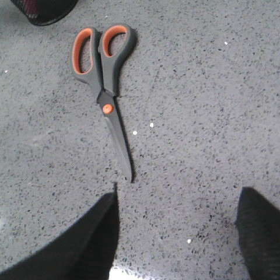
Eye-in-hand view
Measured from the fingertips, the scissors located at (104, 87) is 21.2 centimeters away.
